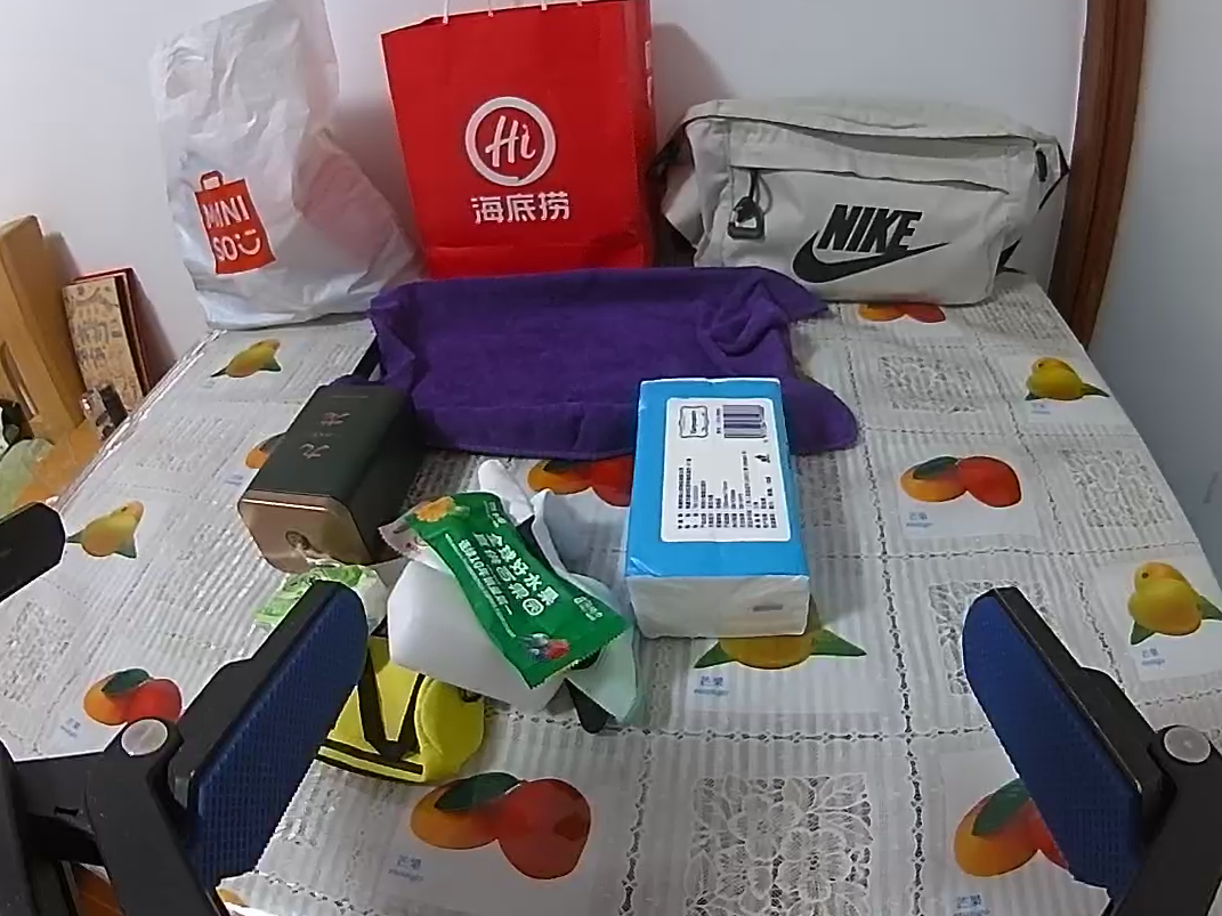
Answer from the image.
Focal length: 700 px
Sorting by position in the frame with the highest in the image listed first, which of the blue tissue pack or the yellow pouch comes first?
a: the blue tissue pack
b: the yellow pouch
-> a
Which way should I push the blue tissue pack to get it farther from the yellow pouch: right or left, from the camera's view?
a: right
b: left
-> a
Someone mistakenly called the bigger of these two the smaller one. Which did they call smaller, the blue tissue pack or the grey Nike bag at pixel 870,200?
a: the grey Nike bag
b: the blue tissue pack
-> a
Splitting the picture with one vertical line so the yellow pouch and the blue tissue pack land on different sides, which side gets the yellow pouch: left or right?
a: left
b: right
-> a
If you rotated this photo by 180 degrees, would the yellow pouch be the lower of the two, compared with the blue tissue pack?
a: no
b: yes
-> a
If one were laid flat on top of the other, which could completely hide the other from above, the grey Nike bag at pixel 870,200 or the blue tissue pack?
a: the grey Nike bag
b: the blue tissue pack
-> a
